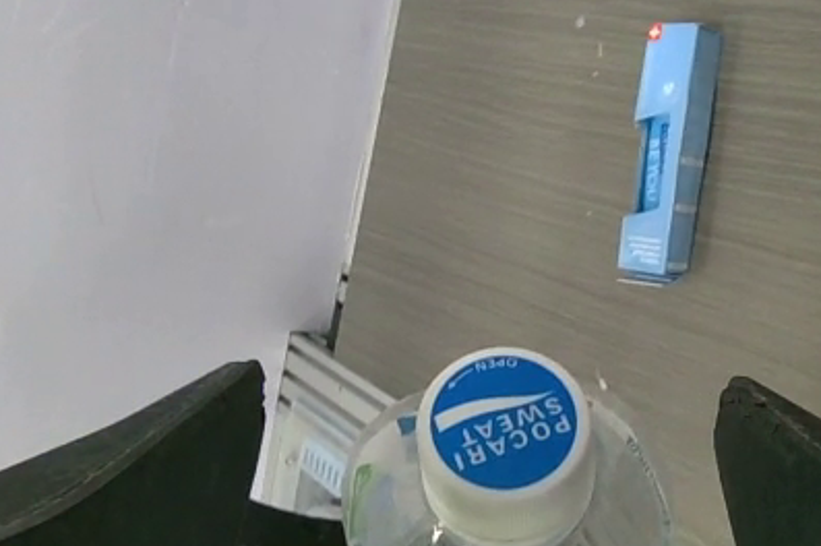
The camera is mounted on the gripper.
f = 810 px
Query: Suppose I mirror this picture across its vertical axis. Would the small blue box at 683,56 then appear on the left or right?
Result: left
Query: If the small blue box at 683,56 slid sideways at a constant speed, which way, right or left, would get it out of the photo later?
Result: left
